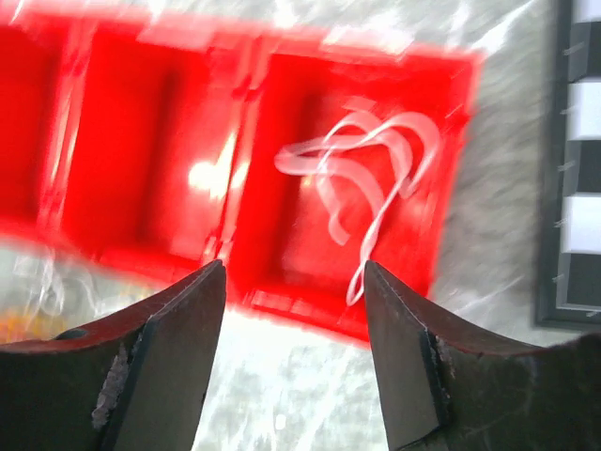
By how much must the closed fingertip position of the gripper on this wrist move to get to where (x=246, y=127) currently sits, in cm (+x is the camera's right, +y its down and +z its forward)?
(-3.0, -7.4, 6.3)

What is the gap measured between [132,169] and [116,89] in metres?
0.062

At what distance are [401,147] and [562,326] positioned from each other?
0.157 m

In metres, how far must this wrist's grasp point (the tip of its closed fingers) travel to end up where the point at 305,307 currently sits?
0.103

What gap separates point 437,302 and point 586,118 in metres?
0.152

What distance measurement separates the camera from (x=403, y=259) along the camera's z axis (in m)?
0.267

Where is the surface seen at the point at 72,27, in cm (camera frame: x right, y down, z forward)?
(-15.1, -12.6, 23.5)

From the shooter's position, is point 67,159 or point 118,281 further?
point 118,281

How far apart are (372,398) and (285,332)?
3.27 inches

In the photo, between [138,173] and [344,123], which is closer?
[344,123]

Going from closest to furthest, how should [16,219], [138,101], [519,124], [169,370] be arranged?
[169,370] < [519,124] < [138,101] < [16,219]

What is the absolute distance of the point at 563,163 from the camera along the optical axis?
23.0cm

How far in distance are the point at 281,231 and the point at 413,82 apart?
14.3cm

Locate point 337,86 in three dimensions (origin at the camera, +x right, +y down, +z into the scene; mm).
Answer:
(20, -91, 246)

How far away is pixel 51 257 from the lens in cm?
34.0

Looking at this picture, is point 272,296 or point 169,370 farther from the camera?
point 272,296

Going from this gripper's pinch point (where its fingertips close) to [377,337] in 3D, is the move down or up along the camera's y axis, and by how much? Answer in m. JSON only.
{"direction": "down", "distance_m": 0.019}

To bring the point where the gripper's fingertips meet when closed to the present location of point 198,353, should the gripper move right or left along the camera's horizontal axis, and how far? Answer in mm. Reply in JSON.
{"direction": "left", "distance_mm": 27}

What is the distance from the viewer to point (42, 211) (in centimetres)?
24.5

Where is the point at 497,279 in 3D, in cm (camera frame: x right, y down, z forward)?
(13.5, 4.0, 26.0)

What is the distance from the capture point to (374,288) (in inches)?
4.92

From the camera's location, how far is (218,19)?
29.9 centimetres

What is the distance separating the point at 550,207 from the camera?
0.233 meters

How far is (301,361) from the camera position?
0.292m

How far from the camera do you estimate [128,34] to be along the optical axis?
0.747ft

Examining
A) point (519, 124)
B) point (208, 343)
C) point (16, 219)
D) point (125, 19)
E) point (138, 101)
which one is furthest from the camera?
point (16, 219)

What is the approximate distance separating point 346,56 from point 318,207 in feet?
0.377
